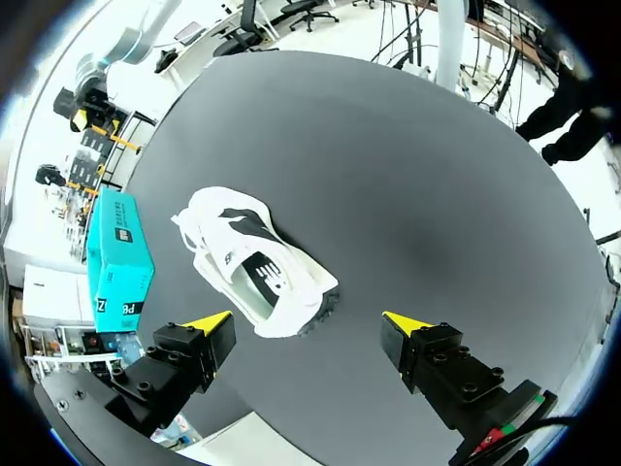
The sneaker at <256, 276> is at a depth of 251 millimeters.
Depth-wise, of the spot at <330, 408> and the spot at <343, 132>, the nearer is the spot at <330, 408>.
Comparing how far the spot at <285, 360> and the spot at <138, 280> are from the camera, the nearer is the spot at <285, 360>.
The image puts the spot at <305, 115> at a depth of 324 millimeters.
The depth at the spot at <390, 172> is 255 millimeters.
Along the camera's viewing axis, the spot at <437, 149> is 234 millimeters out.
